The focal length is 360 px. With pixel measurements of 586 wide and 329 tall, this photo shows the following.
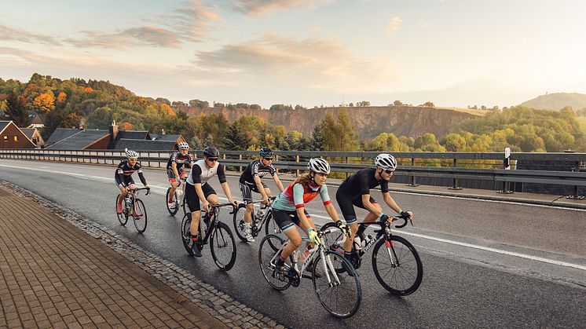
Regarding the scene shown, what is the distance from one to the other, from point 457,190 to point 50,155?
126ft

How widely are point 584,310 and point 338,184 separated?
10686 millimetres

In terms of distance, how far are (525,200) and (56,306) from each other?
1095 centimetres

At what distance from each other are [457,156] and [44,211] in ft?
41.7

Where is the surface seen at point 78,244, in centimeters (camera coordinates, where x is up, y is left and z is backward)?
(-155, 413, -704)

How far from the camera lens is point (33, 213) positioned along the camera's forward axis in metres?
9.80

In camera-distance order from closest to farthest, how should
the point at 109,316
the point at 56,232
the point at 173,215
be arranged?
the point at 109,316 → the point at 56,232 → the point at 173,215

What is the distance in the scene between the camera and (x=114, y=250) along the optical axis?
6.79 metres

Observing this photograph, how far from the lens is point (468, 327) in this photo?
3.91 metres

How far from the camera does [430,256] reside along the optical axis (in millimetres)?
6078

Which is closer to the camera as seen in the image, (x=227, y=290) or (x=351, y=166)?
(x=227, y=290)

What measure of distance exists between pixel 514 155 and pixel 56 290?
11.9 meters

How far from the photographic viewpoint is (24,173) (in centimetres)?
2273

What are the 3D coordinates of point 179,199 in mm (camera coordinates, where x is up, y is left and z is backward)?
(-936, 3074, -9875)

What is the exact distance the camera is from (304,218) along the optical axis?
4.48 m

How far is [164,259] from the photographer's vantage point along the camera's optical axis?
21.1 feet

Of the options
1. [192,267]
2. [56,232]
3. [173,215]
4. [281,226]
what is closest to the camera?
[281,226]

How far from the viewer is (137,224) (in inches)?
331

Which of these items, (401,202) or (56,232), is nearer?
(56,232)

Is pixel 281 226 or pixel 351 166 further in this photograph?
pixel 351 166

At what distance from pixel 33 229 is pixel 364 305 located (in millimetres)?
7553

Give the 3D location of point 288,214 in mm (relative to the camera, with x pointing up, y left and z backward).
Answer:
(-723, 62, -5242)

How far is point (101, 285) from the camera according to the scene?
5070mm
